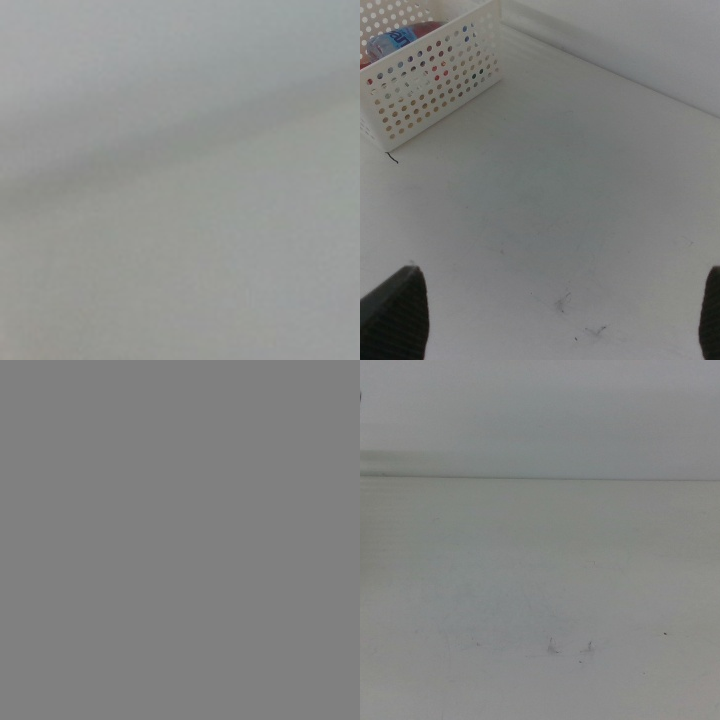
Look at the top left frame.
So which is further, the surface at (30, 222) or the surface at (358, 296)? The surface at (30, 222).
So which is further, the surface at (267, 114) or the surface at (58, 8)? The surface at (267, 114).
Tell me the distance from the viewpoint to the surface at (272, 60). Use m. 0.551 meters.
